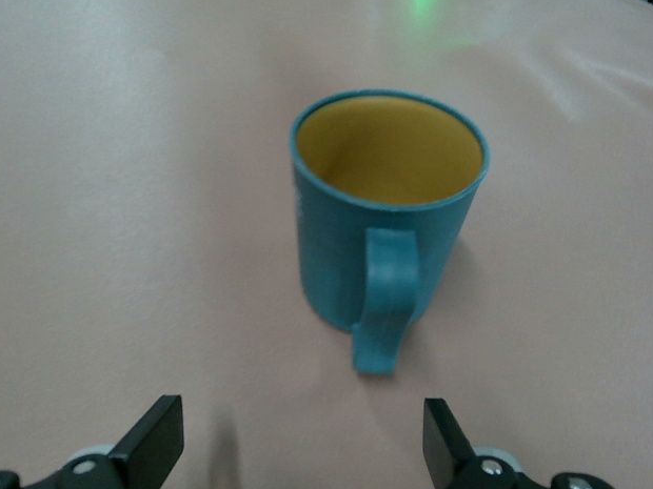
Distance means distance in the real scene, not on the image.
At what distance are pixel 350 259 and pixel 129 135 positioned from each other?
0.25m

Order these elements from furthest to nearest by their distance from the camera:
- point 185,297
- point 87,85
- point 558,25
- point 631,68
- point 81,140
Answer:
point 558,25 > point 631,68 > point 87,85 > point 81,140 > point 185,297

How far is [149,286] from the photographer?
228mm

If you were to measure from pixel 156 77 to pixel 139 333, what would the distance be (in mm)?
279

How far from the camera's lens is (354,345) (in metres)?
0.18

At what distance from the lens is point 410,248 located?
0.469 ft

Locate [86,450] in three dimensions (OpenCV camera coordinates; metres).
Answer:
(-0.100, 0.086, 0.168)

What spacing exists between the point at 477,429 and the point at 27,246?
268 millimetres

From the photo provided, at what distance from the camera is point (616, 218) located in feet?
0.91

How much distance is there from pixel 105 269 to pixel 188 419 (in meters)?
0.11

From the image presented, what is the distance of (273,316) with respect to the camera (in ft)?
0.71

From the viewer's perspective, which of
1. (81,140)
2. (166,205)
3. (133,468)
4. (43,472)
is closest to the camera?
(133,468)

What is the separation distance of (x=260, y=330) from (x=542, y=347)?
147mm

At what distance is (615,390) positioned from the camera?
0.640ft

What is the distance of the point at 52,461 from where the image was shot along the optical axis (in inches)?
6.61

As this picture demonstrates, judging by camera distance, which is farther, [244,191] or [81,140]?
[81,140]

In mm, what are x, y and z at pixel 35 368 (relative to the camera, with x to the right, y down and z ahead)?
(-139, 59, 194)

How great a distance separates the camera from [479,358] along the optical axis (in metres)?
0.20

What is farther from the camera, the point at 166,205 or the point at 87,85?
the point at 87,85

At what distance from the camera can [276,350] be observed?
204mm

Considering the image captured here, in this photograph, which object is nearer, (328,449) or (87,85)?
(328,449)

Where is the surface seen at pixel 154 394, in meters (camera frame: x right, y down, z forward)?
(-0.080, 0.070, 0.187)

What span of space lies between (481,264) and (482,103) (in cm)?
19.9
